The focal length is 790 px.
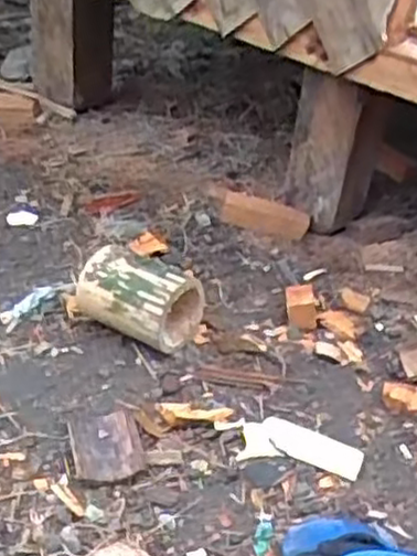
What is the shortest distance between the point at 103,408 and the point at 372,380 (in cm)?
34.2

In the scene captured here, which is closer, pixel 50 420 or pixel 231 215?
pixel 50 420

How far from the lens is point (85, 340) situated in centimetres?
100.1

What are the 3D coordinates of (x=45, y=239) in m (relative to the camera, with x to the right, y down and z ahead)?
(-0.248, -0.057, 1.215)

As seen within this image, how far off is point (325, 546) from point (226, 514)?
0.361 feet

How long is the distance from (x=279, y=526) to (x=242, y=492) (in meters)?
0.06

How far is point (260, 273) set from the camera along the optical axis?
3.957 feet

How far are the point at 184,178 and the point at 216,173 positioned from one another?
6.0 centimetres

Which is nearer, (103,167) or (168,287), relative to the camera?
(168,287)

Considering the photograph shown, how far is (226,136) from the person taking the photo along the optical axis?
5.411 feet

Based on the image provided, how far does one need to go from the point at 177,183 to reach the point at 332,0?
442mm

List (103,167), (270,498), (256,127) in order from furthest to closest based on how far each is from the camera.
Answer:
1. (256,127)
2. (103,167)
3. (270,498)

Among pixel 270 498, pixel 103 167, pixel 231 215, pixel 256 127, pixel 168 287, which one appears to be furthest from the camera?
pixel 256 127

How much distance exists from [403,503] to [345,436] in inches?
4.25

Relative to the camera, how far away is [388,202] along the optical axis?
4.712ft

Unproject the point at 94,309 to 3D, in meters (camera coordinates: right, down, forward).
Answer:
(-0.143, 0.040, 0.995)

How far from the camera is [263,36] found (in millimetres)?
1213

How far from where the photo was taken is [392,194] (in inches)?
57.90

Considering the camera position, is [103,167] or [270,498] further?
[103,167]

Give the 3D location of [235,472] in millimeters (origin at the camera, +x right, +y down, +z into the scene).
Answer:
(29, 205, 822)

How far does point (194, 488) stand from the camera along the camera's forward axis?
795 mm

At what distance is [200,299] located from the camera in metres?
0.98

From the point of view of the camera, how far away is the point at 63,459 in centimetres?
80.9
